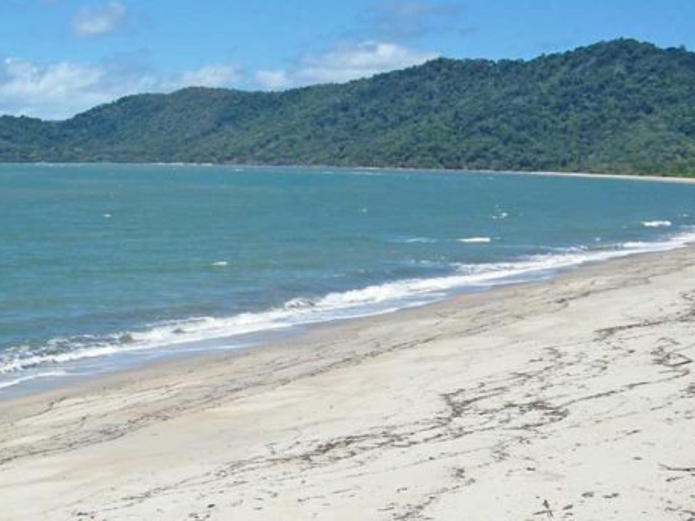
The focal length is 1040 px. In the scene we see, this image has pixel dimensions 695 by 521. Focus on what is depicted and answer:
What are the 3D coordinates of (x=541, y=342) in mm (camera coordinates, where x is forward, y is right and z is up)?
(17848, 3227, -1394)

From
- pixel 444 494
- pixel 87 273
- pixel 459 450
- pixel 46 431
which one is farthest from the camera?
pixel 87 273

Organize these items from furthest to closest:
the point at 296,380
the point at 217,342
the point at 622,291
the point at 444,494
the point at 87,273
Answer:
the point at 87,273, the point at 622,291, the point at 217,342, the point at 296,380, the point at 444,494

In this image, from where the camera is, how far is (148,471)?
1061cm

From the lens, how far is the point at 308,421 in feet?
41.4

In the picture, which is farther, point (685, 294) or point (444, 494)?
point (685, 294)

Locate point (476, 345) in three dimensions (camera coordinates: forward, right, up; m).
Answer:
(18.19, 2.19, -1.48)

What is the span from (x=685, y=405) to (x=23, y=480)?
6.98 m

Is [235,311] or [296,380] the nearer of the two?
[296,380]

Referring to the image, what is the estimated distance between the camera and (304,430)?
12104mm

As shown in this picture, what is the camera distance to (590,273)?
32.4 m

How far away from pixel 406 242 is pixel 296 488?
35.9m

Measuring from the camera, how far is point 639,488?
841cm

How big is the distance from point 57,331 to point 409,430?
1299cm

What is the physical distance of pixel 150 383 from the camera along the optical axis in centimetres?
1666

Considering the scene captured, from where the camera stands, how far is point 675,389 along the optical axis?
12.2 metres

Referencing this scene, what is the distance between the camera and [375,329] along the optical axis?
21755 millimetres

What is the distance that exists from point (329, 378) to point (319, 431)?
3848mm

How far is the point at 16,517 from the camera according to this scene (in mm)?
9034

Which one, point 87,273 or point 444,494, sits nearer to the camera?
point 444,494

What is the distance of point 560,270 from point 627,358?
783 inches

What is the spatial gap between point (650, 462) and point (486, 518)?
1950 mm

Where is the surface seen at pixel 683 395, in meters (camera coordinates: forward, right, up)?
(11.82, 3.66, -1.50)
